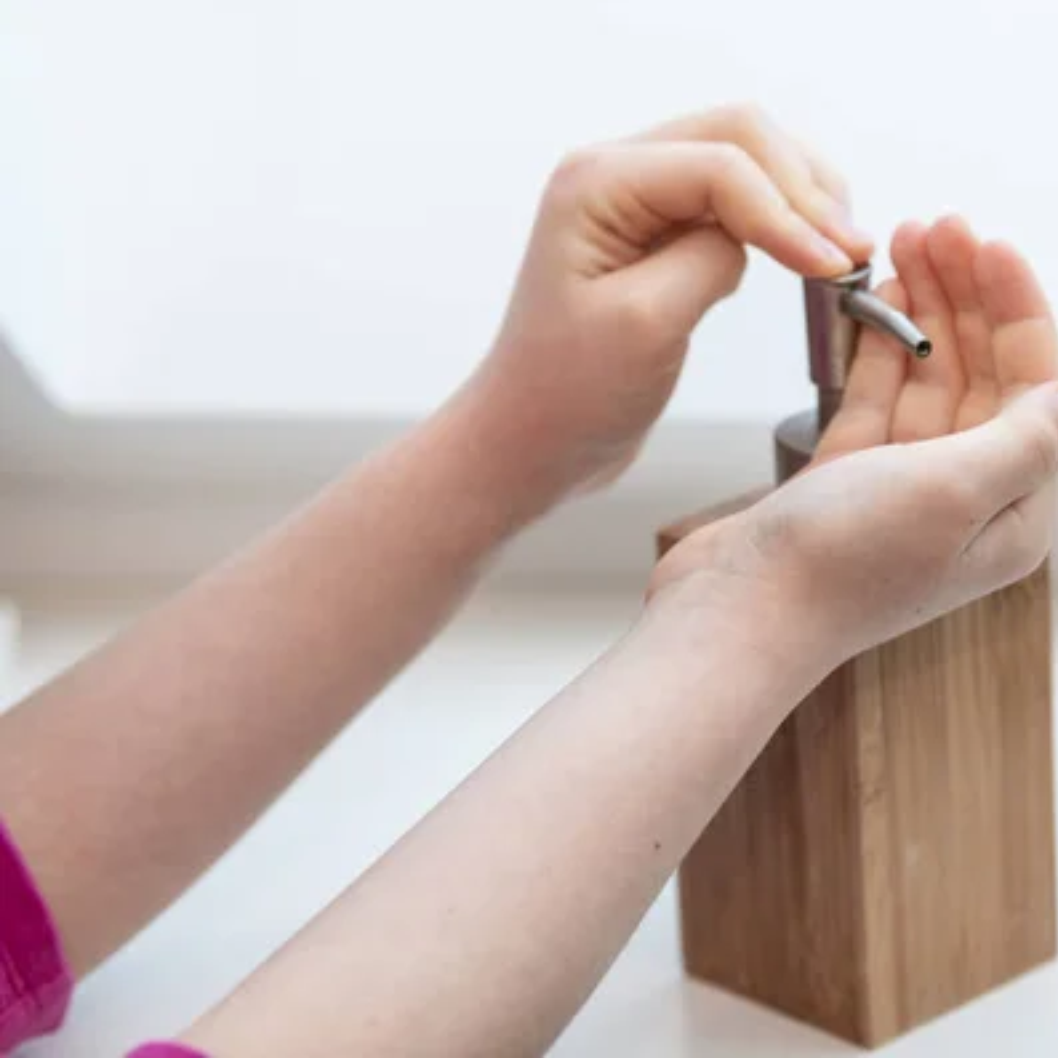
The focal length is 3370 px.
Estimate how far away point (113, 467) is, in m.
1.051
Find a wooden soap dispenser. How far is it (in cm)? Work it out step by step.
Location: (888, 790)
Endpoints: (867, 267), (872, 1046)
Size in pixels = sqrt((872 - 867)^2 + (1046 - 267)^2) = 779 px
Actual size ≈ 18.3 cm
Distance = focal length * actual size / size in pixels = 3370 * 18.3 / 779 = 79.2 cm
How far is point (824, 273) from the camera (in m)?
0.797
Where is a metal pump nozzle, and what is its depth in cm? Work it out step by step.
Location: (846, 331)
Endpoints: (819, 430), (870, 267)
Size in pixels = sqrt((870 - 819)^2 + (430 - 267)^2) = 171 px
Actual size ≈ 4.1 cm
Distance = focal length * actual size / size in pixels = 3370 * 4.1 / 171 = 80.8 cm
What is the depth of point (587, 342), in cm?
82.1
